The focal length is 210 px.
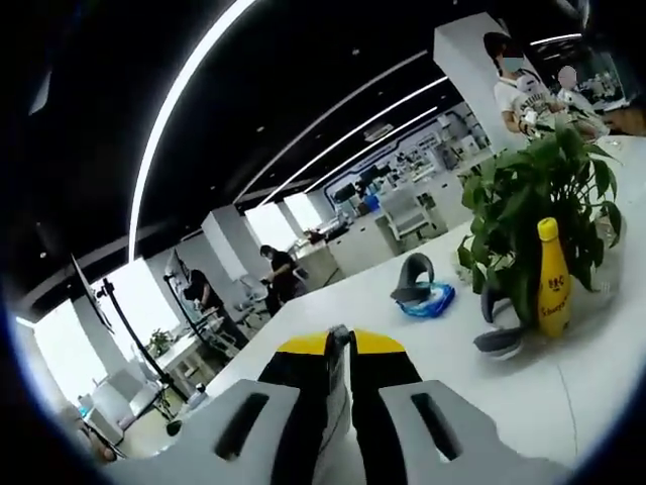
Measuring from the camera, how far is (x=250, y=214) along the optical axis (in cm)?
480.4

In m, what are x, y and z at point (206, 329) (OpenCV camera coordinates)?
(-1.452, 1.072, 1.913)

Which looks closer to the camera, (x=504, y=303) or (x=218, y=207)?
(x=504, y=303)

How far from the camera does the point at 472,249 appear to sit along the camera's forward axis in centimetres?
36.5

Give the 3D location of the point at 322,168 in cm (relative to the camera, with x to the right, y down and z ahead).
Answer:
(-34.7, -181.4, 562.7)

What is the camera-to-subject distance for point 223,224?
4.226 meters

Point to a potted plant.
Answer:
(530, 207)

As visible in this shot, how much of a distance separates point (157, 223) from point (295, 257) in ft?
9.300

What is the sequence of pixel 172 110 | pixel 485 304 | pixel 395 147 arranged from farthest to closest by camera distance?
pixel 395 147 → pixel 172 110 → pixel 485 304

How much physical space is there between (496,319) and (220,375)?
108.0 centimetres

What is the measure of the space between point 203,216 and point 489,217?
5093mm

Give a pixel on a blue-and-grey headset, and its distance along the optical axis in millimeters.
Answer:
(422, 291), 493 millimeters

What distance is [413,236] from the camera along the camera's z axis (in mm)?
2760

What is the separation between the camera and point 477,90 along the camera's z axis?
6.350 feet

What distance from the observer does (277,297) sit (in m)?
2.932

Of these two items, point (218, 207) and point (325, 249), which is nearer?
point (325, 249)

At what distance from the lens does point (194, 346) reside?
66.50 inches

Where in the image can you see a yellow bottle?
[551,278]

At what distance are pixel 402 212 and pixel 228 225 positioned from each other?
143.05 inches

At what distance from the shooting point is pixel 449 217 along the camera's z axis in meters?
2.345
